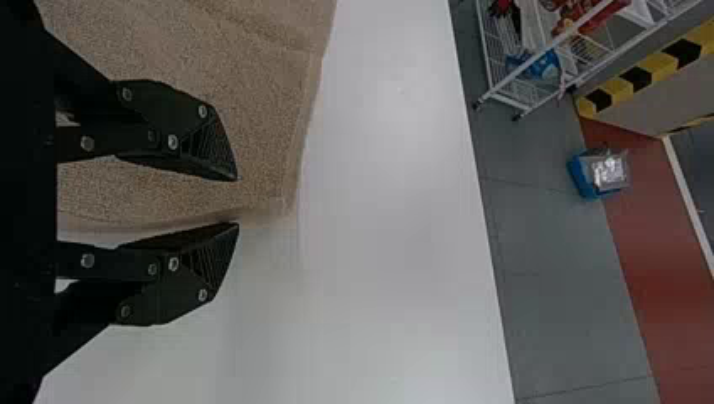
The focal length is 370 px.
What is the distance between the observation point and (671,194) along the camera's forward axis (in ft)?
7.298

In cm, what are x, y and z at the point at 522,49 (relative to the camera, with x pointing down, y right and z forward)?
(-64.9, 68.8, 156.0)

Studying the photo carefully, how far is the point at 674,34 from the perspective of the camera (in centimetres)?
162.8

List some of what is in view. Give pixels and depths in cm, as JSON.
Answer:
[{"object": "towel", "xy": [287, 108], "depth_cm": 28.5}]

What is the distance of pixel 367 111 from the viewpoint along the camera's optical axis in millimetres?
323

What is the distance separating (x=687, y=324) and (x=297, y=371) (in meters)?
2.415

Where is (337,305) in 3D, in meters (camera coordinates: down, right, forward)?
(0.073, -0.017, 0.254)

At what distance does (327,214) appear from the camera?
0.274 meters

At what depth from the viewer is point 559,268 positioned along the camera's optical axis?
155.0cm

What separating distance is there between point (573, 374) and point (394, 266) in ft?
4.903

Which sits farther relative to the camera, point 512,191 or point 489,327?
point 512,191

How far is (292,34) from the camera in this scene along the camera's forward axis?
313 mm

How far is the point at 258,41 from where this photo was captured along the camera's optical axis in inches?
11.65

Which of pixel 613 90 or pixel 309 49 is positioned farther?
pixel 613 90

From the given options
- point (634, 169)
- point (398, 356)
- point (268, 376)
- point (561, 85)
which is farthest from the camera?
point (634, 169)

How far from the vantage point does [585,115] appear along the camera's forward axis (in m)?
2.040

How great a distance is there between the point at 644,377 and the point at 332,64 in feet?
6.502

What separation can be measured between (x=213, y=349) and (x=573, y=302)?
5.468 feet
